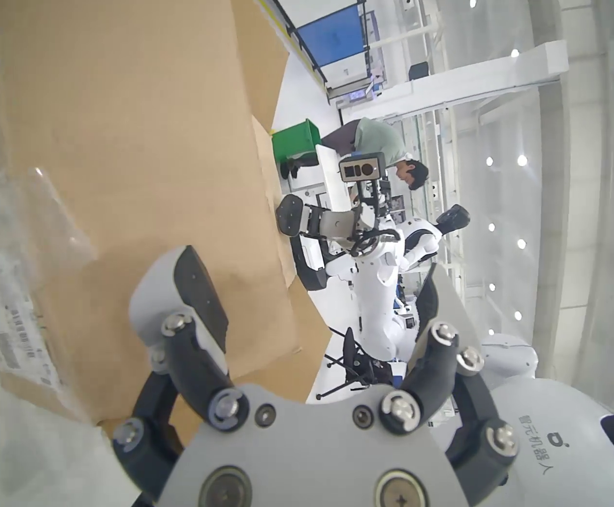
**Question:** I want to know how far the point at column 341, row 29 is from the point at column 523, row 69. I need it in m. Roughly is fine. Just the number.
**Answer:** 3.30

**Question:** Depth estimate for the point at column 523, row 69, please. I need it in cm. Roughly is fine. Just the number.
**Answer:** 346

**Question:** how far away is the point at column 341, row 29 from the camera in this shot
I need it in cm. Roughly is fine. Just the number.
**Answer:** 303

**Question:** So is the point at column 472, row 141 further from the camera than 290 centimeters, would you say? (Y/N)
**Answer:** Y.

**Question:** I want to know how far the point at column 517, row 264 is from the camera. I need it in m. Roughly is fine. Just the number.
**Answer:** 5.25

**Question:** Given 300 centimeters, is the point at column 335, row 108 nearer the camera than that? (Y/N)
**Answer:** N.

